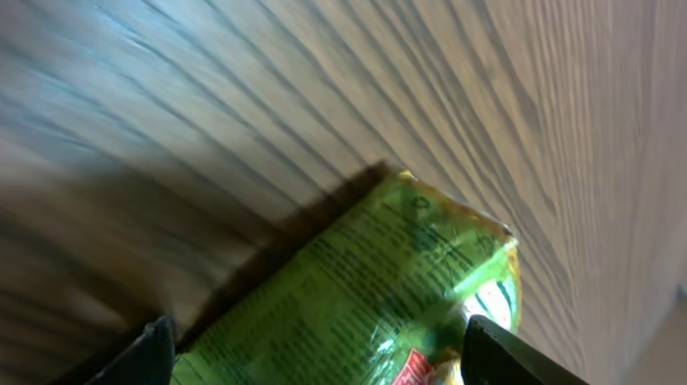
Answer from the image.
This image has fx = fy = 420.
The arm's lateral step to align the jaws with the green packet is 0.2 inches to the right.
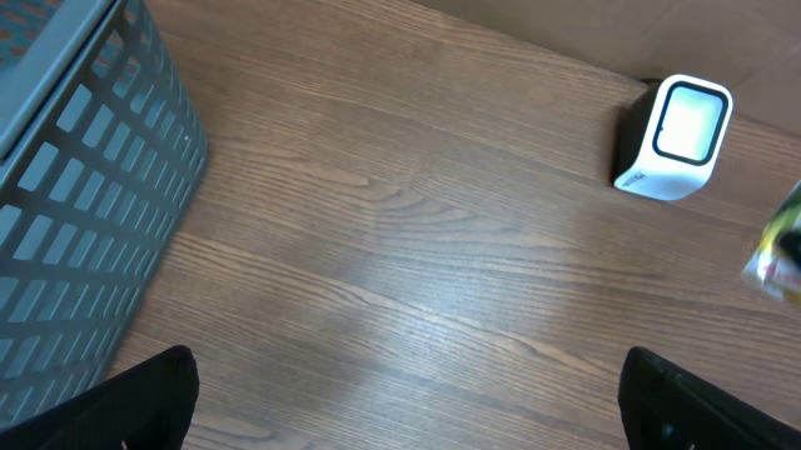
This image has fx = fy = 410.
The arm's lateral step to align the jaws with the grey slatted plastic basket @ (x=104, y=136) is 7.3 inches to the left.
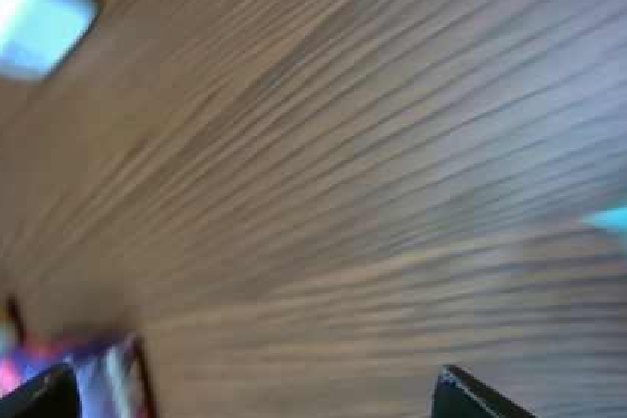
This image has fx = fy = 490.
The arm's lateral step to align the jaws with the white scanner is 6.2 inches to the left.
